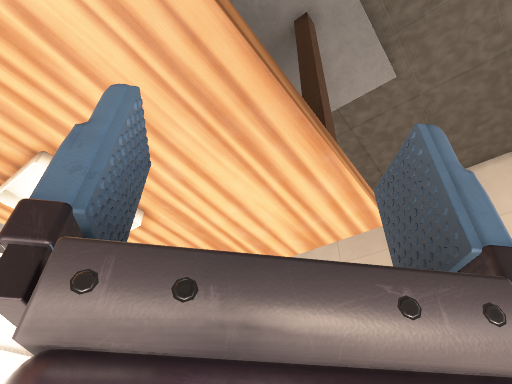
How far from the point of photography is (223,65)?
15.36 inches

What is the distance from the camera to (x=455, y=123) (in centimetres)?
145.3

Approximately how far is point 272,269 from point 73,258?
3.7 centimetres

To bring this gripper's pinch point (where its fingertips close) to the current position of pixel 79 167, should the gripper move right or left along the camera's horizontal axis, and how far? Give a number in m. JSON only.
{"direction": "left", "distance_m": 0.051}

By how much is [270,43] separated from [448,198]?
47.25 inches

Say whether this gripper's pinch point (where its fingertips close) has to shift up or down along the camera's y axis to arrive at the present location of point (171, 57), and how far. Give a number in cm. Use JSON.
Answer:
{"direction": "up", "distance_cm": 13.4}

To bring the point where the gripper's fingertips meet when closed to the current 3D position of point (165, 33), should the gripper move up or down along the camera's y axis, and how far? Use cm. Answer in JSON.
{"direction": "up", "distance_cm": 15.2}

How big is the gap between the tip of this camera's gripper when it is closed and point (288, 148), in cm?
36.1

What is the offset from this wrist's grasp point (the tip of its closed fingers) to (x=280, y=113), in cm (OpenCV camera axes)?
(2.5, -8.4, 30.9)

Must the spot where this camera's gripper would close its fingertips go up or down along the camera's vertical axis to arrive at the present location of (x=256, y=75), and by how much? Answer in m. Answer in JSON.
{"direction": "up", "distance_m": 0.119}

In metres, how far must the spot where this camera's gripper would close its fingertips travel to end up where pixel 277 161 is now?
0.38

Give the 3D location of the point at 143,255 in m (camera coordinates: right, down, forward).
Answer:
(-0.022, 0.012, 0.065)

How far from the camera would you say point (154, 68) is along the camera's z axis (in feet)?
1.30

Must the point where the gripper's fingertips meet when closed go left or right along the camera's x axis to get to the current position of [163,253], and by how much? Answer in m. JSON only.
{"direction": "left", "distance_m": 0.025}

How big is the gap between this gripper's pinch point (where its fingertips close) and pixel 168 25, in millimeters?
293

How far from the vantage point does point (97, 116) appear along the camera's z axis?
0.10 metres

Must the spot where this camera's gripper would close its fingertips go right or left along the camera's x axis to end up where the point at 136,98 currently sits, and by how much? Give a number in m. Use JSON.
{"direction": "left", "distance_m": 0.045}

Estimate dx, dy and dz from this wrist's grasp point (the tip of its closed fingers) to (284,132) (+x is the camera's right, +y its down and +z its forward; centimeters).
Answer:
(3.2, -6.3, 33.3)

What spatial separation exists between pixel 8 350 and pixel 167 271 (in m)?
0.88

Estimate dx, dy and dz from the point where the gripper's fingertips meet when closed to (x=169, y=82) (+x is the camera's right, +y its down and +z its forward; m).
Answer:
(-0.111, -0.114, 0.279)
